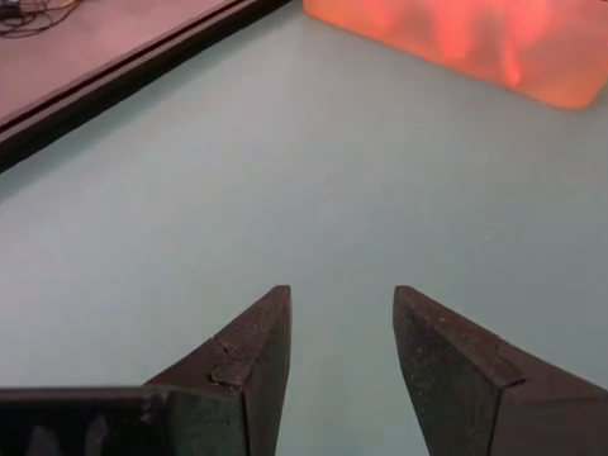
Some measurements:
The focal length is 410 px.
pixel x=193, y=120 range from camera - 25.4 cm
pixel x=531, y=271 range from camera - 18.7 cm
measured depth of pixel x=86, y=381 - 15.5 cm
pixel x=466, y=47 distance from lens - 27.9 cm
